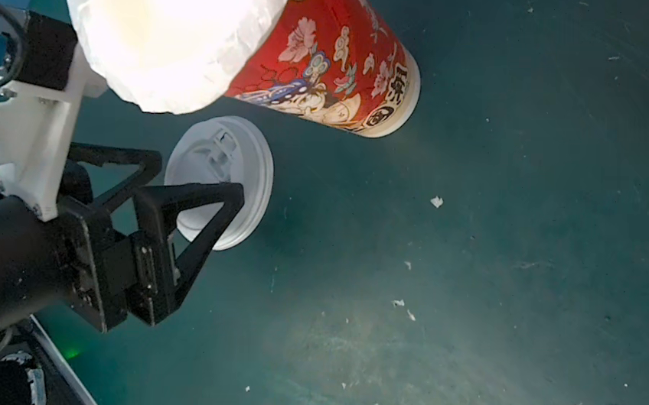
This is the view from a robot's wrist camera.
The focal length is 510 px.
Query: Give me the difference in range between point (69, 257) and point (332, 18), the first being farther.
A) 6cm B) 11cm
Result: A
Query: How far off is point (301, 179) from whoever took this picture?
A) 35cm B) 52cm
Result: A
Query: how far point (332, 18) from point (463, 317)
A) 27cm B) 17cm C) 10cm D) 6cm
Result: B
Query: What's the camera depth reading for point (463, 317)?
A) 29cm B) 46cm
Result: A
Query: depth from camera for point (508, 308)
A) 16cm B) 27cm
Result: B
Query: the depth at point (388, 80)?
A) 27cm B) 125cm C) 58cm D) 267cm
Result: A
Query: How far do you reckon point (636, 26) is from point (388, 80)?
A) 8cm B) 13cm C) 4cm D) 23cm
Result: B
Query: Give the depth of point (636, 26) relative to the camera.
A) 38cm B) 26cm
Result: B
